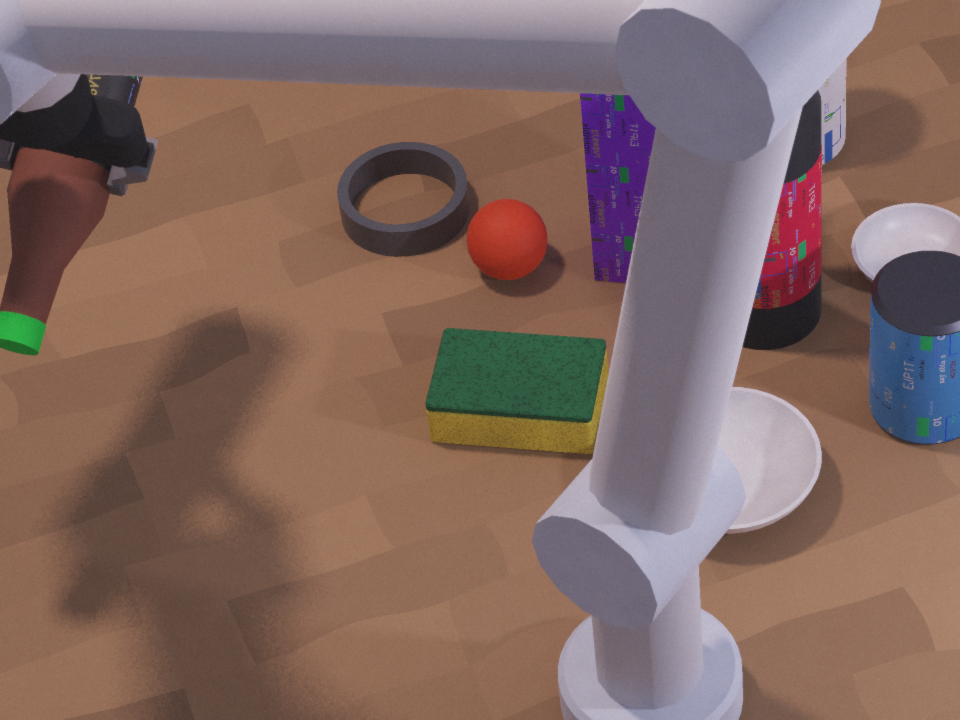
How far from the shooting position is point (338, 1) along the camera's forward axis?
1376 millimetres

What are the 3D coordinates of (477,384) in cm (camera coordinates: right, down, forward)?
(-0.2, 1.6, 189.4)

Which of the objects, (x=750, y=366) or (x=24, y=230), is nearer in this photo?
(x=24, y=230)

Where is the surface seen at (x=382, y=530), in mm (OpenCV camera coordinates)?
(-62, 109, 1866)

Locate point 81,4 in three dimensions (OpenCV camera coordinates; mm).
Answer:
(-198, -176, 1448)

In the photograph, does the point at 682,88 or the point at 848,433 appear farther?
the point at 848,433

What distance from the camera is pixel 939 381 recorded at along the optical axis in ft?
5.996

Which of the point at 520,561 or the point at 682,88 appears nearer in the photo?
the point at 682,88

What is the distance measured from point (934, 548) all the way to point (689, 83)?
61.3 cm

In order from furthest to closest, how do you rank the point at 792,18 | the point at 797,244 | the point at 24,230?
the point at 797,244 > the point at 24,230 > the point at 792,18

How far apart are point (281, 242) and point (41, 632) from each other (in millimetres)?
363

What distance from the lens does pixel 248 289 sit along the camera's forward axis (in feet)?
6.642

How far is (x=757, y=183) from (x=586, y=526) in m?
0.295

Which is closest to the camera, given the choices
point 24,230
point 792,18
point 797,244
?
point 792,18

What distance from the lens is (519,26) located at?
4.365 ft

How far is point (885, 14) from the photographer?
85.22 inches

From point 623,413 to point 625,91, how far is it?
237 millimetres

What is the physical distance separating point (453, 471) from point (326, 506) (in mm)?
85

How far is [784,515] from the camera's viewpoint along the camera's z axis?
1815mm

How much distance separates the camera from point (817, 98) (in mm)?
1825

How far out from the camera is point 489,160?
6.867 ft

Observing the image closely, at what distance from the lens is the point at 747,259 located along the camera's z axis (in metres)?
1.404

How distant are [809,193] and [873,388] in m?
0.132
